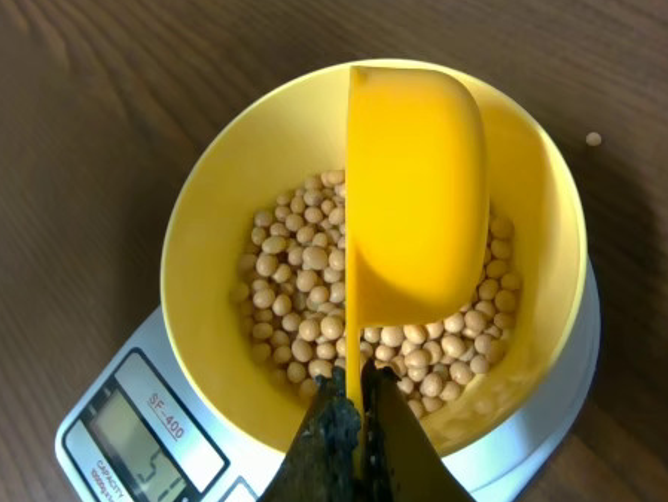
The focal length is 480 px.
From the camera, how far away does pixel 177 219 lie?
153 mm

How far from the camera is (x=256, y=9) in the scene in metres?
0.292

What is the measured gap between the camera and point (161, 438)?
198mm

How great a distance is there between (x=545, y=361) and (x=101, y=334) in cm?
21.3

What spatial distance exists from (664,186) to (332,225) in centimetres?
14.0

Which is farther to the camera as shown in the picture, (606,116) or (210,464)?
(606,116)

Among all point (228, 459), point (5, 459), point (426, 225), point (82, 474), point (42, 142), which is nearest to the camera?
point (426, 225)

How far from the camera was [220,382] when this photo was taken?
139mm

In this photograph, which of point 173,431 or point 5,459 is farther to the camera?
point 5,459

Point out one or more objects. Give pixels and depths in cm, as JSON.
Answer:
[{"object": "yellow scoop", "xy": [415, 189], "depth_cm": 9.2}, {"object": "beans", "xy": [296, 298], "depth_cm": 16.8}, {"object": "bowl", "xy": [207, 248], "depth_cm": 16.3}]

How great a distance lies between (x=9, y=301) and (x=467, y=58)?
0.910 feet

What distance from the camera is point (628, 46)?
221 millimetres

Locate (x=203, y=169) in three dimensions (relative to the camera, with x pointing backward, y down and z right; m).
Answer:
(-0.157, -0.027, -0.042)

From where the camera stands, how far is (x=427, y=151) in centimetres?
9.2

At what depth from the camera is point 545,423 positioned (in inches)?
5.87

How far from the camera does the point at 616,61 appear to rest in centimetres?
22.0

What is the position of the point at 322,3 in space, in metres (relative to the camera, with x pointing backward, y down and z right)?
(-0.280, -0.145, -0.007)

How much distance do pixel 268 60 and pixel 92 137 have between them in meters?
0.117
